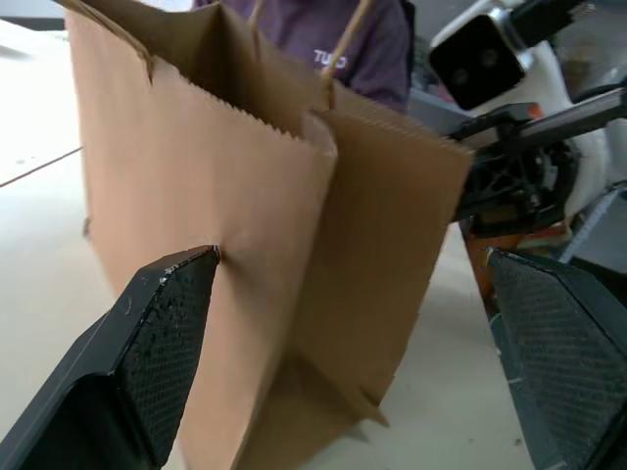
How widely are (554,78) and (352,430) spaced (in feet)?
0.661

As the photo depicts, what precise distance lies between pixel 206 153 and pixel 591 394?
93 mm

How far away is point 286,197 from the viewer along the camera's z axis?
80mm

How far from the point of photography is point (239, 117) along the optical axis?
0.083 metres

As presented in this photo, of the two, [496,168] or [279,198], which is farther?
[496,168]

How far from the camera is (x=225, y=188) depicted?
0.307ft

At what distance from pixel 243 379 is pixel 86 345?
52mm

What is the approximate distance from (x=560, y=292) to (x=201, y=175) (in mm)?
85

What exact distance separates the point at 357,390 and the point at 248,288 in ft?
0.307

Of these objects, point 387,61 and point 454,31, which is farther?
point 387,61

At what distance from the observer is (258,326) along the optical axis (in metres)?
0.097

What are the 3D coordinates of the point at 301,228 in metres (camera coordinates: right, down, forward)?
(-0.003, -0.001, 0.081)

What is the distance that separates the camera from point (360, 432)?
182mm

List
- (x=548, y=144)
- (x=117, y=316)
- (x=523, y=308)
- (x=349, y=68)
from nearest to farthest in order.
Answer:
1. (x=117, y=316)
2. (x=523, y=308)
3. (x=548, y=144)
4. (x=349, y=68)

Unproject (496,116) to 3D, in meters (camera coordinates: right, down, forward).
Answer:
(0.085, -0.056, 0.179)

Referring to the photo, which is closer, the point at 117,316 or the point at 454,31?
the point at 117,316

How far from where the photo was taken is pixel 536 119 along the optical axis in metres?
0.173

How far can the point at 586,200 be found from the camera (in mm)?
197

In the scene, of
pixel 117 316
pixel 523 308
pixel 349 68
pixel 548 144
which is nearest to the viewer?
pixel 117 316

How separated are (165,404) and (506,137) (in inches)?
6.82

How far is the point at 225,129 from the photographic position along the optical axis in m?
0.088

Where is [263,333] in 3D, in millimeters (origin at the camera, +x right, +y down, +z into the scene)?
(-13, 24, 96)

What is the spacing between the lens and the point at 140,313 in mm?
63
